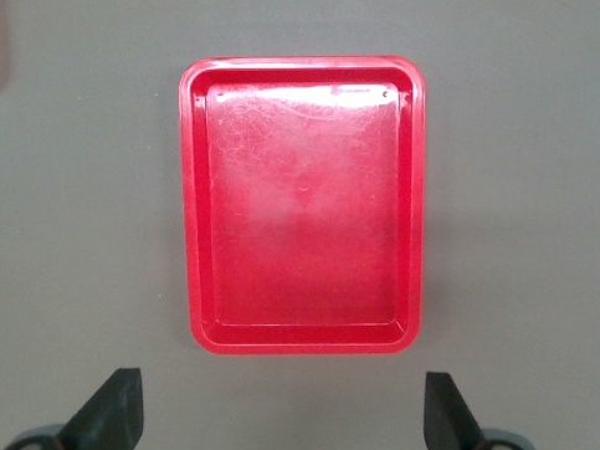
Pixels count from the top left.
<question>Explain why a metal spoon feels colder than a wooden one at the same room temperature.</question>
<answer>Metal conducts heat away from your hand faster than wood does.</answer>
<question>Depth to the spot at pixel [137, 236], please.</question>
<answer>Approx. 57.6 centimeters</answer>
<question>Under 100 centimeters from the camera, the tray near [190, 203]? Return a boolean.</question>
<answer>True</answer>
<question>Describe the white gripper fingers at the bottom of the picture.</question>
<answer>The gripper fingers are black, not white.</answer>
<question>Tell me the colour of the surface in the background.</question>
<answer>The background surface is grey.</answer>
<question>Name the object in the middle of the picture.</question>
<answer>A shallow tray</answer>
